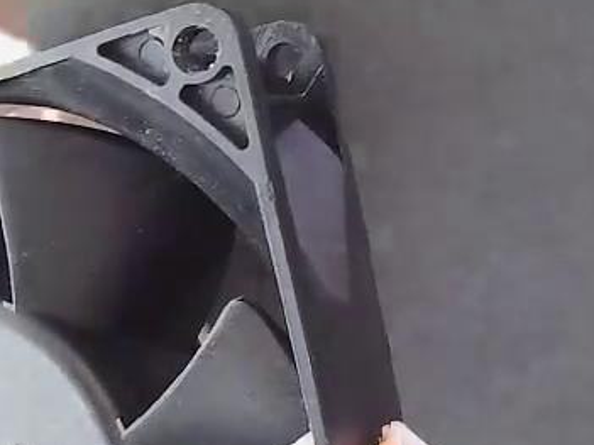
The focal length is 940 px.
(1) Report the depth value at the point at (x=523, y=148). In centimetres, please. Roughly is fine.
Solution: 33 centimeters
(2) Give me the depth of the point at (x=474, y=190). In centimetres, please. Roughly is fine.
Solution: 33 centimeters
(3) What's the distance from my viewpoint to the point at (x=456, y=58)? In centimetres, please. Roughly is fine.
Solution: 33 centimeters
